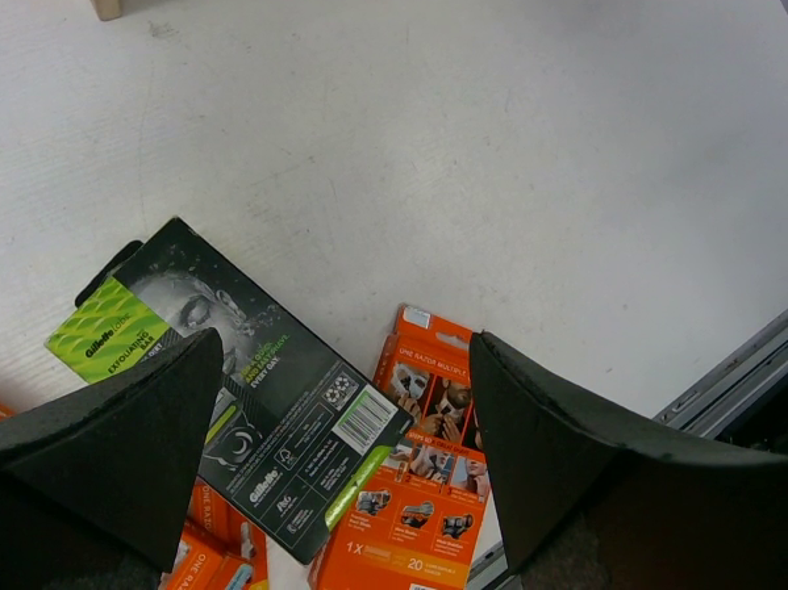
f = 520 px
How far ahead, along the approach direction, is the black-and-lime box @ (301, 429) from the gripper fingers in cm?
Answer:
3.2 centimeters.
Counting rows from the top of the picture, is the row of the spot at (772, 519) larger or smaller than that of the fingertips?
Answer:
Larger.
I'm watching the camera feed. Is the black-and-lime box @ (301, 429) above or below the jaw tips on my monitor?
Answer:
Below.
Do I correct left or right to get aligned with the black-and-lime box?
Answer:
Left.
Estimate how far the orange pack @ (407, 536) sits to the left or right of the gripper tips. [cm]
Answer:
3.3 centimeters right.
